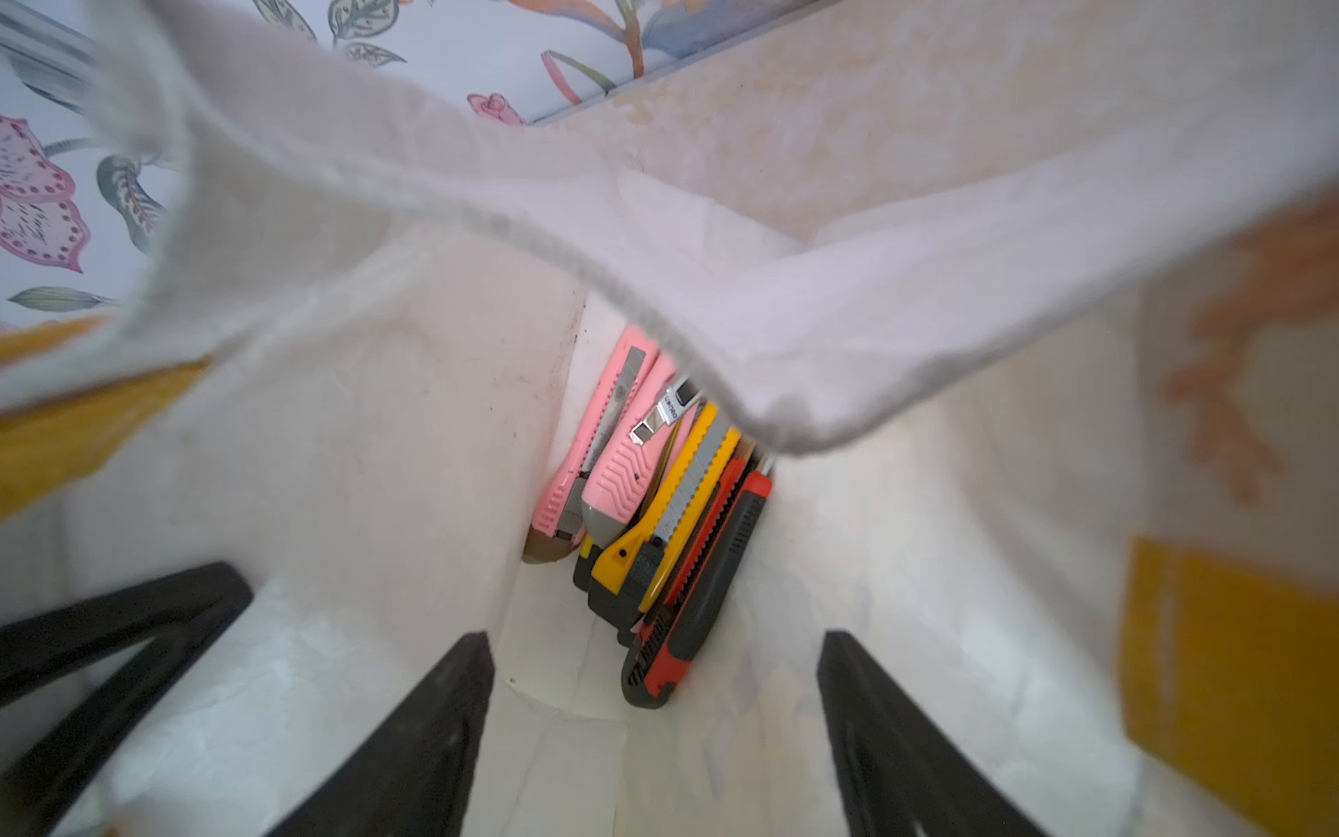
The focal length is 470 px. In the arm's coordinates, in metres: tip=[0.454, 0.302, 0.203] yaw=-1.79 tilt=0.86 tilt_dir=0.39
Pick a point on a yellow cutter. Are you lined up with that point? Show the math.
Yellow cutter: at (675, 494)
Spot straight below the gripper: (845, 573)
Error right in the image ≈ -0.074 m
Error up in the image ≈ 0.036 m
Image right, in the arm's axes = (cos(yaw), sin(yaw)) = (cos(-1.79), sin(-1.79)) = (-0.217, -0.976)
Image up, in the arm's axes = (-sin(yaw), cos(yaw)) = (0.976, -0.217)
Move = error right × image right + error up × image up = -0.074 × (-0.217, -0.976) + 0.036 × (0.976, -0.217) = (0.051, 0.064) m
Target = tip + move = (0.454, 0.302) + (0.051, 0.064) = (0.505, 0.366) m
Distance to move = √(0.051² + 0.064²) = 0.082 m
Lined up (within 0.02 m)? 0.082 ≥ 0.02, so no
